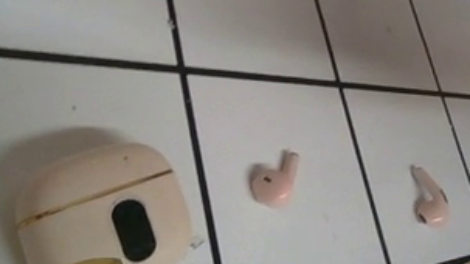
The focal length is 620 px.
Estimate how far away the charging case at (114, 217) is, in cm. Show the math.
Real size ≈ 5.1 cm
Edges: (22, 244), (184, 198)
Size in pixels = √((184 - 22)² + (244 - 198)²) = 168 px
Distance = focal length × real size / size in pixels = 620 × 5.1 / 168 = 18.8 cm
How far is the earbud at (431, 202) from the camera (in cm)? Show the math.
Real size ≈ 2.7 cm
Edges: (429, 174), (433, 226)
Size in pixels = √((433 - 429)² + (226 - 174)²) = 52 px
Distance = focal length × real size / size in pixels = 620 × 2.7 / 52 = 32.2 cm
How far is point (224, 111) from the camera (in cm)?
26.2
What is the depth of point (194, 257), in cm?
22.3
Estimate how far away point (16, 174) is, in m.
0.192
